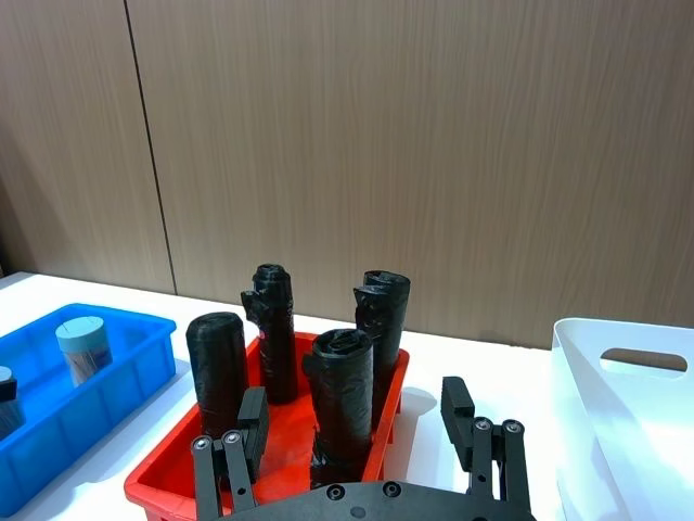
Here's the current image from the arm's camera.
What's the range from the camera to pixel (133, 420)? (Unit: metres) Answer in a sentence. Answer: The z-distance from the camera to pixel (133, 420) is 0.471 meters.
Could you estimate how far pixel (244, 156) is from the camera? (Unit: metres) Answer in a sentence. Answer: The depth of pixel (244, 156) is 0.630 meters.
What is the distance between the camera and pixel (485, 319)? (Unit: metres) Answer in a sentence. Answer: Pixel (485, 319) has a depth from the camera of 0.602 meters.
Of pixel (51, 420) and pixel (561, 226), which is a longer way from the camera? Answer in a sentence. Answer: Looking at pixel (51, 420) and pixel (561, 226), the one further back is pixel (561, 226).
Along the viewing direction, how far away is pixel (60, 401)? (Unit: metres) Answer in a sentence. Answer: The distance between the lens and pixel (60, 401) is 0.395 meters.
